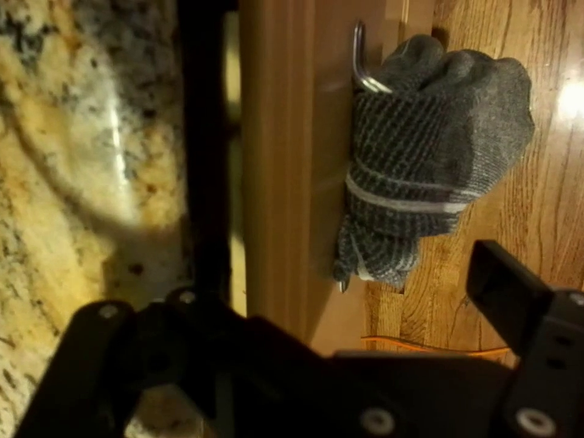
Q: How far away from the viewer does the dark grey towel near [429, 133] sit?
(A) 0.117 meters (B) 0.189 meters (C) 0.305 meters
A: B
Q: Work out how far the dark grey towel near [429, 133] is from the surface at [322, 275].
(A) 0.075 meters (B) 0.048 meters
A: A
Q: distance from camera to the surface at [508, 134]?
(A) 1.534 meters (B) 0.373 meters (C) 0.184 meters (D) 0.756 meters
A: B
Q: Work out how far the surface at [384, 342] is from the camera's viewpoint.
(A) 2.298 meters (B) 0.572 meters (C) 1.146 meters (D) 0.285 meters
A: C
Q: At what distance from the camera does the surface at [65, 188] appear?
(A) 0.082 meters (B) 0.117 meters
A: B
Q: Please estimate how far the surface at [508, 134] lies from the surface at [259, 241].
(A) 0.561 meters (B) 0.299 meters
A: B
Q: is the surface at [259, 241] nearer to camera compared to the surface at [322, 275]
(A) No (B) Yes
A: B
